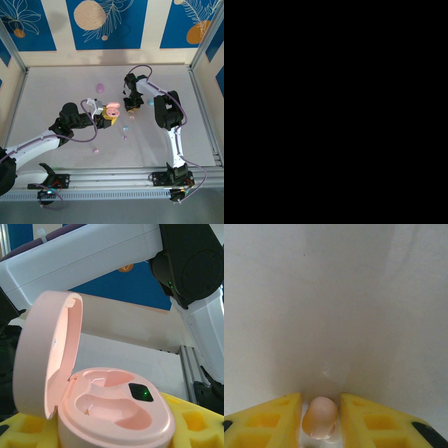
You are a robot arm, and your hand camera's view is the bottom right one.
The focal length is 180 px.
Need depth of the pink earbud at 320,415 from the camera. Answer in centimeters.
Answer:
It's about 8.2 cm away.
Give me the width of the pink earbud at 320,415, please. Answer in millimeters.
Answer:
14 mm
